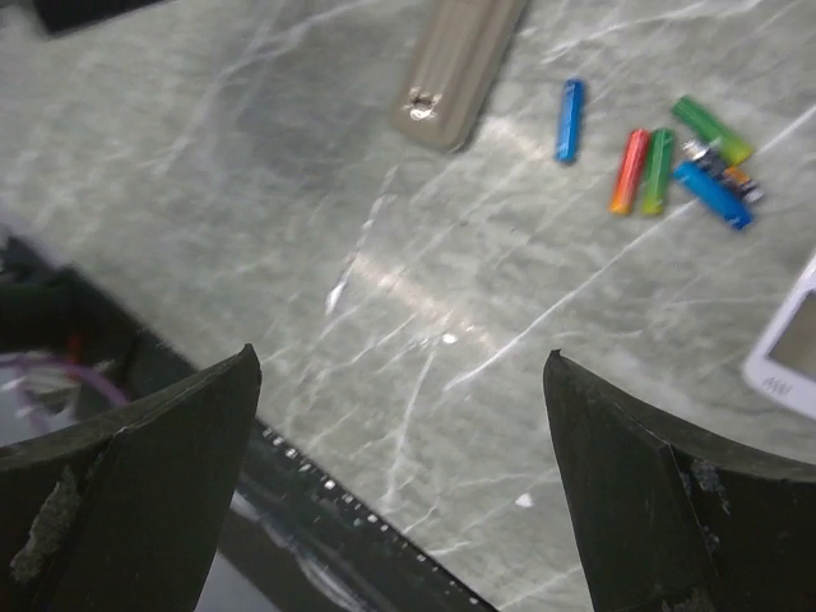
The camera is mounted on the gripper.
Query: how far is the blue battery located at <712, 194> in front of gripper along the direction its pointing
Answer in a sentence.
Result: Depth-wise, along the approach, the blue battery located at <712, 194> lies in front of the fingers by 4.6 inches.
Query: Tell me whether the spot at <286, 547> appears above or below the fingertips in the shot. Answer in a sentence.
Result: In the shot, the spot at <286, 547> is below the fingertips.
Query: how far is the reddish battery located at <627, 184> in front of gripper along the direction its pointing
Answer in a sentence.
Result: Depth-wise, along the approach, the reddish battery located at <627, 184> lies in front of the fingers by 5.2 inches.
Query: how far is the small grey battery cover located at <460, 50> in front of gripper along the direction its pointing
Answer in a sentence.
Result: Depth-wise, along the approach, the small grey battery cover located at <460, 50> lies in front of the fingers by 8.7 inches.
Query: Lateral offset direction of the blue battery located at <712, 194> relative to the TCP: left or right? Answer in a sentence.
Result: For alignment with the blue battery located at <712, 194>, the direction of travel is right.
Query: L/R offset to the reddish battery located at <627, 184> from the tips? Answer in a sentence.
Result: The lateral move that lines the hand up with the reddish battery located at <627, 184> is 4.4 inches right.
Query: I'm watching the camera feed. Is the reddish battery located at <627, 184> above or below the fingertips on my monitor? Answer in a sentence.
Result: In the photo, the reddish battery located at <627, 184> is above the fingertips.
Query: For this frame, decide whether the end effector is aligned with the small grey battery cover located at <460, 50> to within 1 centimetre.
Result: No.
